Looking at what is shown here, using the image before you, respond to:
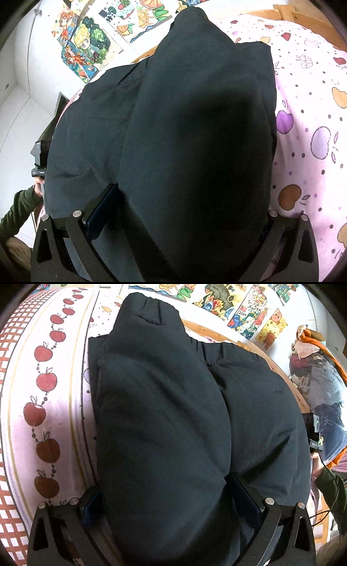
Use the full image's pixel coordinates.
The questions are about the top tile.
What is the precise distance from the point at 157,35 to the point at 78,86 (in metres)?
0.85

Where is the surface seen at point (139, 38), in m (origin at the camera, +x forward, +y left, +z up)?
(0.461, 0.163, 0.511)

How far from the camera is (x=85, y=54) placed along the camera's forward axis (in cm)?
54.7

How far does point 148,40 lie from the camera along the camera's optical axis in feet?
1.53

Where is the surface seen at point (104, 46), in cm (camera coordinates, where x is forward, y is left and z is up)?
(50.4, 38.3, 55.1)

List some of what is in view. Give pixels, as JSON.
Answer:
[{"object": "green sleeve", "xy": [17, 208]}]

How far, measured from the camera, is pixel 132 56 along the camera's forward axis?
55.9cm

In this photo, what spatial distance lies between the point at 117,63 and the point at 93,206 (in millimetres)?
792

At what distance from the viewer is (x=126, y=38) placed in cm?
46.5

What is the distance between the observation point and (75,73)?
700mm

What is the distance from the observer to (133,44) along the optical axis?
19.58 inches

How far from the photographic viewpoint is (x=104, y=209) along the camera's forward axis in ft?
0.25

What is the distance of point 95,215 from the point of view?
0.06 metres
